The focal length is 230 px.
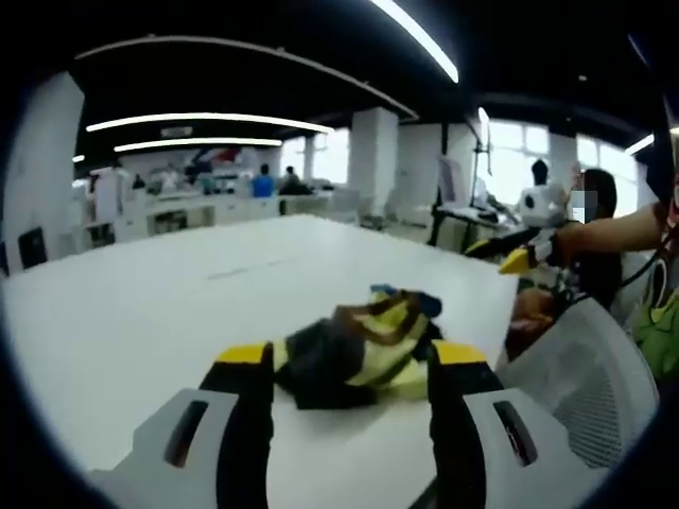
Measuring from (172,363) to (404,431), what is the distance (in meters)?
0.304

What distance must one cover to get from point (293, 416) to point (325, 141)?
603.8 centimetres

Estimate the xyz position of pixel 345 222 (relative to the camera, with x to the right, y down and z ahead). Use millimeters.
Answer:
(-41, -324, 2754)

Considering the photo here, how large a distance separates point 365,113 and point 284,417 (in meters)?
4.976

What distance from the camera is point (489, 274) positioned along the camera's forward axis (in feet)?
1.924

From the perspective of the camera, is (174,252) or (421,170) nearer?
(174,252)

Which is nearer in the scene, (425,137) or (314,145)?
(425,137)

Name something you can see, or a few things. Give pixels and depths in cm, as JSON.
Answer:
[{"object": "garment", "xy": [361, 350], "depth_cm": 20.9}, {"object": "smooth white desk", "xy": [159, 308], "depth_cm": 31.4}]

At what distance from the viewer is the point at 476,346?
0.972ft

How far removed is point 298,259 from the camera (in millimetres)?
635

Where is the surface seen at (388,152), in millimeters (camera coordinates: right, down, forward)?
(831, -1997, 4330)

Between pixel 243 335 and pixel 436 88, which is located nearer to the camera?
pixel 243 335

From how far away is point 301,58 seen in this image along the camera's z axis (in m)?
2.135

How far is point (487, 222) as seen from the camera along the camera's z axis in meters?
0.720

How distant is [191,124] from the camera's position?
4.082m

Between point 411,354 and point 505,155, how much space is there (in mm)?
4750

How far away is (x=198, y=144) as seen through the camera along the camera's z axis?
4.795 meters

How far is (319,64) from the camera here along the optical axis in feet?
7.650
